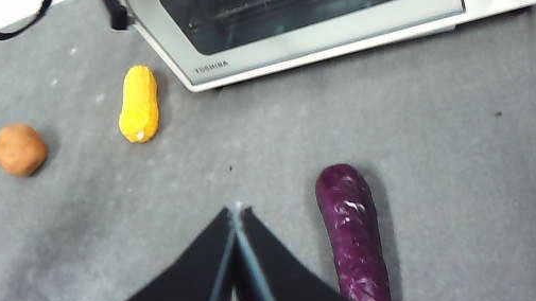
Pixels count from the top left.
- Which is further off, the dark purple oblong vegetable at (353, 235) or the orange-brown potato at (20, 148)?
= orange-brown potato
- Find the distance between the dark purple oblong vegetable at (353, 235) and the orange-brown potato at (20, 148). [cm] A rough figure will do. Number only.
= 46
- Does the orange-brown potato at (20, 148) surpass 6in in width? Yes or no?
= no
